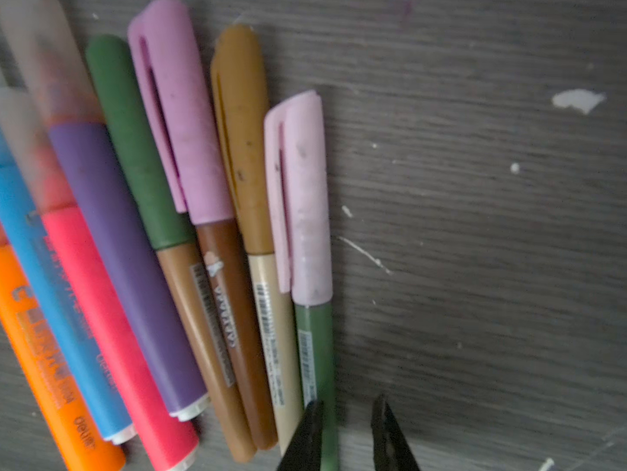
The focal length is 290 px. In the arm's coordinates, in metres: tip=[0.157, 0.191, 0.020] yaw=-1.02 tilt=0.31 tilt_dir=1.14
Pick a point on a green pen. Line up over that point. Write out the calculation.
Green pen: at (318, 345)
Spot straight below the gripper: (354, 385)
Error right in the picture ≈ -0.011 m
Error up in the picture ≈ 0.021 m
Picture right, in the arm's axes = (cos(yaw), sin(yaw)) = (cos(-1.02), sin(-1.02)) = (0.523, -0.852)
Picture up, in the arm's axes = (-sin(yaw), cos(yaw)) = (0.852, 0.523)
Move = error right × picture right + error up × picture up = -0.011 × (0.523, -0.852) + 0.021 × (0.852, 0.523) = (0.012, 0.020) m
Goal = tip + move = (0.157, 0.191) + (0.012, 0.020) = (0.169, 0.211) m
Distance to move = √(0.012² + 0.020²) = 0.023 m
Lined up before moving (within 0.02 m)? 0.023 ≥ 0.02, so no
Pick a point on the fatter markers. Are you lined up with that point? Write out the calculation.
Fatter markers: at (124, 239)
Spot straight below the gripper: (354, 385)
Error right in the picture ≈ -0.074 m
Error up in the picture ≈ 0.052 m
Picture right, in the arm's axes = (cos(yaw), sin(yaw)) = (cos(-1.02), sin(-1.02)) = (0.523, -0.852)
Picture up, in the arm's axes = (-sin(yaw), cos(yaw)) = (0.852, 0.523)
Move = error right × picture right + error up × picture up = -0.074 × (0.523, -0.852) + 0.052 × (0.852, 0.523) = (0.006, 0.090) m
Goal = tip + move = (0.157, 0.191) + (0.006, 0.090) = (0.163, 0.281) m
Distance to move = √(0.006² + 0.090²) = 0.090 m
Lined up (within 0.02 m)? 0.090 ≥ 0.02, so no
